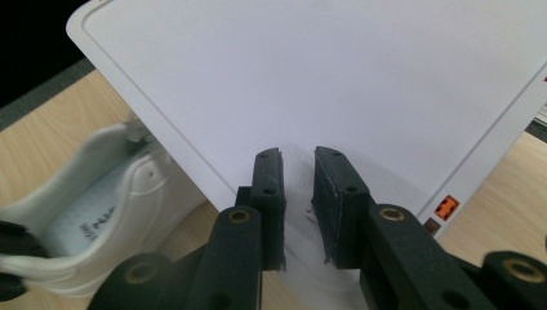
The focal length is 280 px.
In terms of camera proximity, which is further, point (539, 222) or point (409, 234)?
point (539, 222)

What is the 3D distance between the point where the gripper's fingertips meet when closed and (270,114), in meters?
0.035

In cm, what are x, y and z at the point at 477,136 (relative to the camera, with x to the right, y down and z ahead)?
(8.5, -0.8, 11.4)

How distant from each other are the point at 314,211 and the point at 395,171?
42 millimetres

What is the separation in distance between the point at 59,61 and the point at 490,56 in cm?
135.5

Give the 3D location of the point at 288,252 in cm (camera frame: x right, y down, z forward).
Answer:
(0.5, 3.0, 8.7)

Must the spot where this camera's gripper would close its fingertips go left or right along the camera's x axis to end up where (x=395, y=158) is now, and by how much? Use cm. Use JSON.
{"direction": "right", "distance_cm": 4.1}

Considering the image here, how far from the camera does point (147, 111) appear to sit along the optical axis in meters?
0.139

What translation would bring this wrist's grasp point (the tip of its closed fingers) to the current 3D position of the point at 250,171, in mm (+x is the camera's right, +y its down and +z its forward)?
(-18, -2, 2)

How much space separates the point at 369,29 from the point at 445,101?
56mm

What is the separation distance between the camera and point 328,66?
0.459 feet

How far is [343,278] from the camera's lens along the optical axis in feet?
0.270

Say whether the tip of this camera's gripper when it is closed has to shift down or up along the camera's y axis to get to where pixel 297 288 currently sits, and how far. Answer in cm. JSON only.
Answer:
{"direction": "down", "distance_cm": 3.1}

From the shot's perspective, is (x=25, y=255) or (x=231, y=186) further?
(x=25, y=255)

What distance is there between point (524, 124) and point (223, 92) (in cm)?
13.2

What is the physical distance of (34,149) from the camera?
1.168 feet

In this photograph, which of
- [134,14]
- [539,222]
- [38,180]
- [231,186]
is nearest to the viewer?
[231,186]

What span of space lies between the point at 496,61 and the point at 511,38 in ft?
0.060

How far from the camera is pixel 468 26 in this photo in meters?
0.142

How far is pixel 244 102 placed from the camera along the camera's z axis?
136 millimetres

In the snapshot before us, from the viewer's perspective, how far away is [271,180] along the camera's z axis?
0.267ft

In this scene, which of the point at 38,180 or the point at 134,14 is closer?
the point at 134,14

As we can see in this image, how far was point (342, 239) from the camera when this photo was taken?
7.4cm

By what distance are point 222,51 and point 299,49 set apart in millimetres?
43

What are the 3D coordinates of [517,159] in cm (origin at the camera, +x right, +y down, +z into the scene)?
(24.7, 0.4, 28.0)

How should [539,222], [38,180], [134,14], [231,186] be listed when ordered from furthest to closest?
[38,180]
[539,222]
[134,14]
[231,186]

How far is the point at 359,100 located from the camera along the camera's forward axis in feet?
0.423
